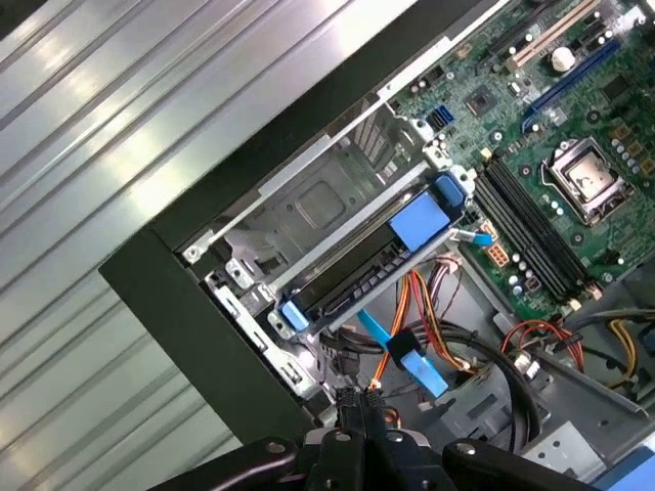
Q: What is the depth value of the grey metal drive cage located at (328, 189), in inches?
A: 14.7
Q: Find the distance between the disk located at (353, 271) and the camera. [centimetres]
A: 22.3
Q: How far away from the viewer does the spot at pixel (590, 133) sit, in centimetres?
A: 35.3
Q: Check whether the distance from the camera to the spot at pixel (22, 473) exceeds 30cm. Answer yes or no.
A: yes
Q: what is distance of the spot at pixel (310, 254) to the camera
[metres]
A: 0.222
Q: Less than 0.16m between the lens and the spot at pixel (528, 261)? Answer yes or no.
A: no
